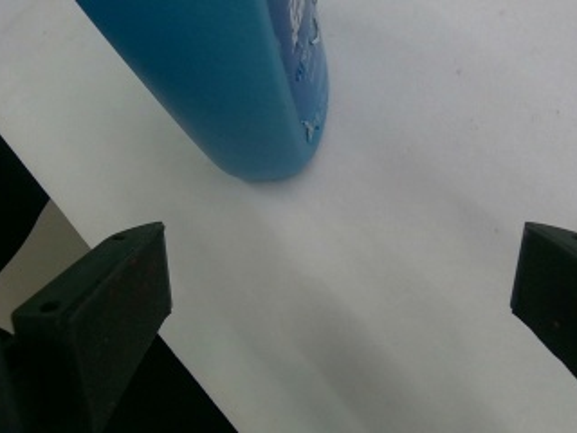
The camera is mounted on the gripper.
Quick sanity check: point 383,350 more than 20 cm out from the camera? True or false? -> false
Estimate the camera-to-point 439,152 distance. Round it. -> 16 cm
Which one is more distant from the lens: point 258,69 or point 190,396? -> point 190,396
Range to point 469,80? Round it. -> 16 cm
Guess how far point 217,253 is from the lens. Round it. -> 16 cm
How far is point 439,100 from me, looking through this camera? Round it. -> 16 cm
